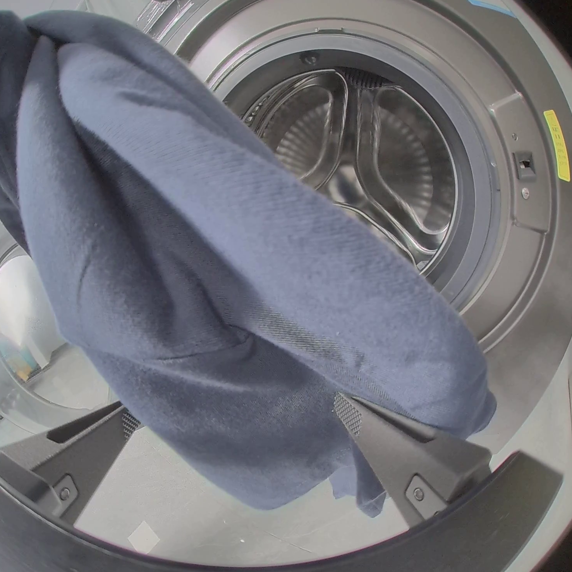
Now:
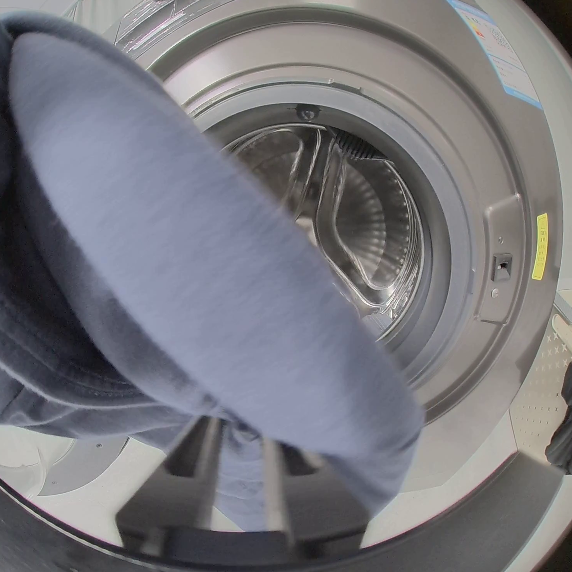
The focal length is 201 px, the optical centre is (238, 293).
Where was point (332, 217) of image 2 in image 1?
[373, 163]
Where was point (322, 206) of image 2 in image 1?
[361, 154]
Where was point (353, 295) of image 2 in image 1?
[407, 242]
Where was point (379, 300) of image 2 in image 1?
[435, 246]
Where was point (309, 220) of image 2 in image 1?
[351, 169]
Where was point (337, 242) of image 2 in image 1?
[383, 186]
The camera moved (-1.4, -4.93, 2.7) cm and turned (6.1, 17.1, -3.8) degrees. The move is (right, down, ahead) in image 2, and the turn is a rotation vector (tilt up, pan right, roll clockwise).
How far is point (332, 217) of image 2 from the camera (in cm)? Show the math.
Match in image 1: (373, 163)
Lens distortion: too large to triangulate
Estimated depth ≈ 36.2 cm
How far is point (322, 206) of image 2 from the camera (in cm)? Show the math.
Match in image 1: (361, 154)
Lens distortion: too large to triangulate
Estimated depth ≈ 36.1 cm
